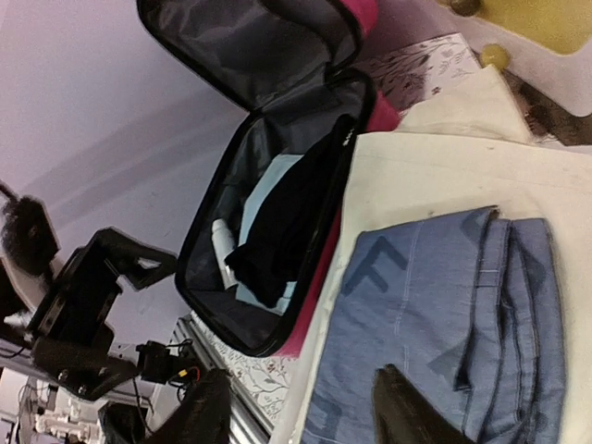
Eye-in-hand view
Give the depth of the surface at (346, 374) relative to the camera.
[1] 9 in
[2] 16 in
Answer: [1] 9 in
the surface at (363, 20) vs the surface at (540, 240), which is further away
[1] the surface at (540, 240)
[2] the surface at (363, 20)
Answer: [2] the surface at (363, 20)
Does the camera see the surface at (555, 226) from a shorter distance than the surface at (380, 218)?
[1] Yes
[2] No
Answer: [1] Yes
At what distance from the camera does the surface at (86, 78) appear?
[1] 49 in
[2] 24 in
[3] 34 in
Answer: [2] 24 in
